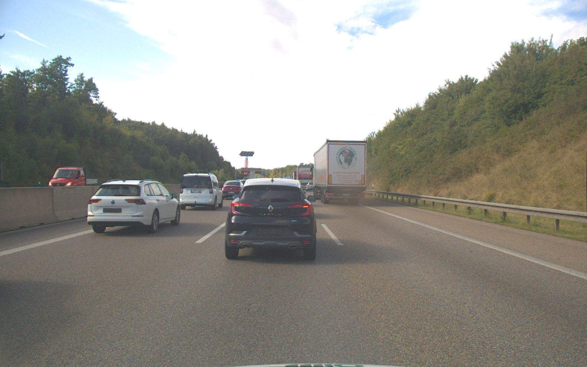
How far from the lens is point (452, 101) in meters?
68.3

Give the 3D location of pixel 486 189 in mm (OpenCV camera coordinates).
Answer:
(11995, 520, 31410)

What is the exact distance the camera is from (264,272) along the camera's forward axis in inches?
325

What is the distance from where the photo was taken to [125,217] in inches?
514

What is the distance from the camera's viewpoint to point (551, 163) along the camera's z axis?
28436 mm

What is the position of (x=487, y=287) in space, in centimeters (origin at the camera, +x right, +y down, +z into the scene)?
(281, 151, 732)

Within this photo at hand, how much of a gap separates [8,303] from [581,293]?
25.1ft

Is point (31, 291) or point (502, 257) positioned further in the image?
point (502, 257)

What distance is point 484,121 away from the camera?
1979 inches

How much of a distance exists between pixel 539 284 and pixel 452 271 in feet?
4.89

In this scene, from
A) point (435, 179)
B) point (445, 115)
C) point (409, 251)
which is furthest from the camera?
point (445, 115)

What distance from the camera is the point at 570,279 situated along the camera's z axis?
799 centimetres

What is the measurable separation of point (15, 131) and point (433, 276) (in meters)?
69.1

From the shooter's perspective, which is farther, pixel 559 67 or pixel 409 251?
pixel 559 67

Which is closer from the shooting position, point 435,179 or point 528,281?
point 528,281

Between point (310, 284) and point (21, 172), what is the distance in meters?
56.0

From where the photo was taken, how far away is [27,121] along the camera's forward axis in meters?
70.1

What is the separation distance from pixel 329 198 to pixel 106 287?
27.0 m

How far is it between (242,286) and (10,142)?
2604 inches

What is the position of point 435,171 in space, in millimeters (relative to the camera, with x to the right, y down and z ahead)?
(12476, -813, 44903)

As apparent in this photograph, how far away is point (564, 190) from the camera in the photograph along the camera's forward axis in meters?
23.0

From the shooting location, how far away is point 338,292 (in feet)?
22.4

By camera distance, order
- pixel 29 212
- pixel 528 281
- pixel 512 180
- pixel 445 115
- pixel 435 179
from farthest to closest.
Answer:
pixel 445 115 → pixel 435 179 → pixel 512 180 → pixel 29 212 → pixel 528 281
